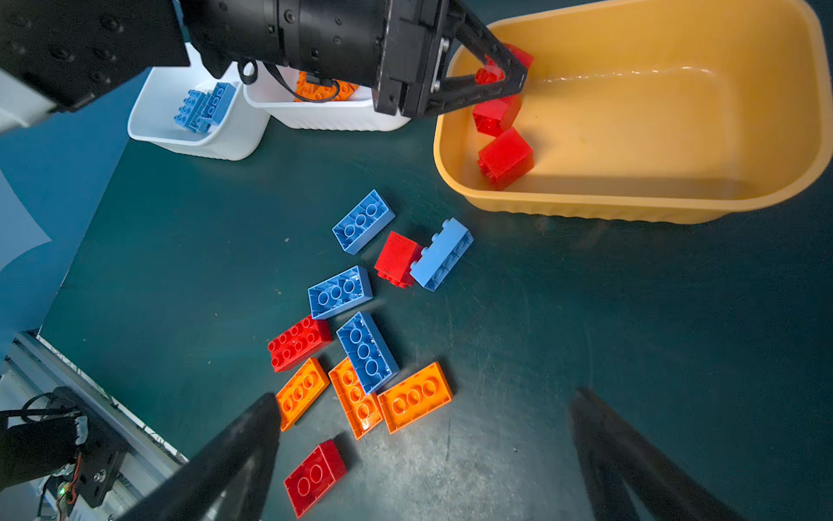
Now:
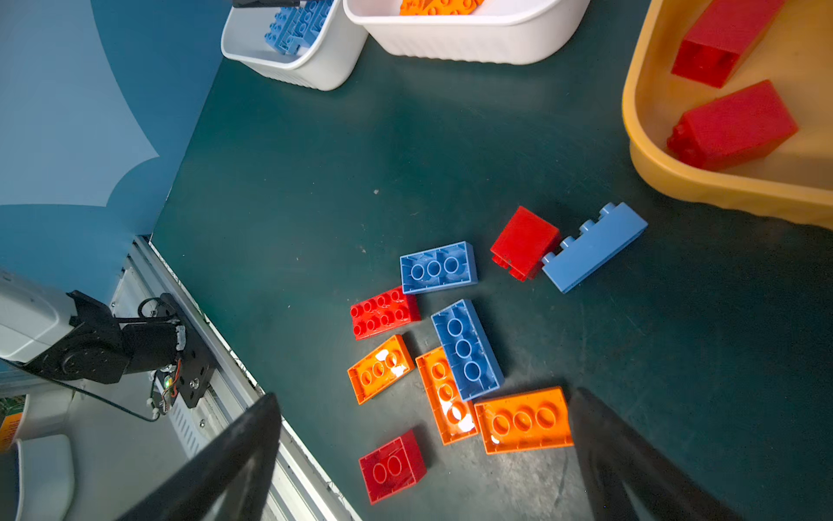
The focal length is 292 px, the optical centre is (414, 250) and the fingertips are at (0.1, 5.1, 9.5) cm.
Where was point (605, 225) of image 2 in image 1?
[444, 235]
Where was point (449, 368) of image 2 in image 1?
[355, 373]
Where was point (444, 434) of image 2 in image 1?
[356, 431]
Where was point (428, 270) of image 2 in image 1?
[332, 295]
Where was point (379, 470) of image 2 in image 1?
[303, 484]
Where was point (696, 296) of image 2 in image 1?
[510, 273]
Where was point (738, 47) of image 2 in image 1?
[499, 116]
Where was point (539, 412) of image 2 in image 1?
[424, 385]
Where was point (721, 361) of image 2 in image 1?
[529, 313]
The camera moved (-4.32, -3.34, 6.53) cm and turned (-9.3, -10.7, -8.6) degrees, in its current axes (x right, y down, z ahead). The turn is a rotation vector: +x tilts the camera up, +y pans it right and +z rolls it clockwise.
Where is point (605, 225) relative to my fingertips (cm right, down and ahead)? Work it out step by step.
Match in image 1: (444, 235)
Lens distortion: small
Corrected for the turn = (444, 235) rotated by (9.3, 10.7, 8.6) degrees = (508, 194)
Parallax in x = 508 - 605 = -97 px
Pixels from centre = 508 - 414 = 94 px
Depth = (focal length * move right - pixels from centre * move ahead) / parallax = (292 * (-4.32) - 94 * 6.53) / (-97) = (-1261.44 - 613.82) / (-97) = -1875.26 / (-97) = 19.3 cm
Right of the camera: about 12.6 cm
Down from the camera: about -1.5 cm
Offset = (right, down, depth) - fingertips = (12.6, -1.5, 19.3) - (0.1, 5.1, 9.5) = (12.5, -6.6, 9.8) cm
Would the fingertips close on that exact spot? no
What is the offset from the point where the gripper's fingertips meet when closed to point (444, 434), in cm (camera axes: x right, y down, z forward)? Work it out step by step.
Match in image 1: (356, 431)
Lens distortion: small
Corrected for the turn = (356, 431) rotated by (9.3, 10.7, 8.6) degrees = (393, 362)
Parallax in y = 362 - 434 = -72 px
Pixels from centre = 362 - 250 = 112 px
Depth = (focal length * move down - pixels from centre * move ahead) / parallax = (292 * (-3.34) - 112 * 6.53) / (-72) = (-975.28 - 731.36) / (-72) = -1706.64 / (-72) = 23.7 cm
Right of the camera: about 2.4 cm
Down from the camera: about 13.9 cm
Offset = (right, down, depth) - fingertips = (2.4, 13.9, 23.7) - (0.1, 5.1, 9.5) = (2.3, 8.8, 14.2) cm
Would the fingertips close on that exact spot? no
